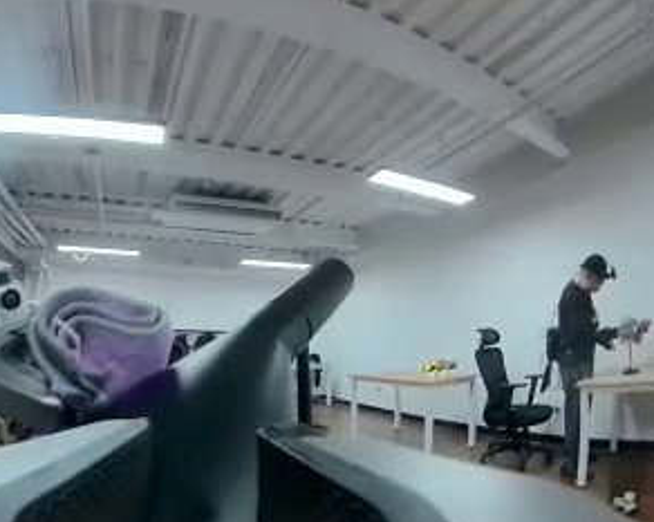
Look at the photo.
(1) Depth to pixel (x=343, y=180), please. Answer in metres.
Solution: 3.53 m from the camera.
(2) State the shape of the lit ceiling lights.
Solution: They are long, narrow rectangles.
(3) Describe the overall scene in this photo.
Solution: The photo shows a white-walled room with a ribbed ceiling and long bright lights, seen from behind some large grey equipment in the foreground. On the right, a person in dark clothes and a cap stands at a table near a black office chair. Another light wooden table stands nearby with something yellow on it.
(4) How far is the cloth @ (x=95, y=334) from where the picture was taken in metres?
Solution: The camera is 0.13 m from the cloth @ (x=95, y=334).
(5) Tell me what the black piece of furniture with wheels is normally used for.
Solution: It is an office chair, normally used for sitting at a desk.
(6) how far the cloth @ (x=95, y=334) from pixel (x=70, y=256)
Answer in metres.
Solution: Just about 4.97 m.
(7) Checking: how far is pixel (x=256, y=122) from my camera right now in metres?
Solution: About 2.67 m from the camera.
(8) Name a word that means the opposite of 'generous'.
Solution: Stingy
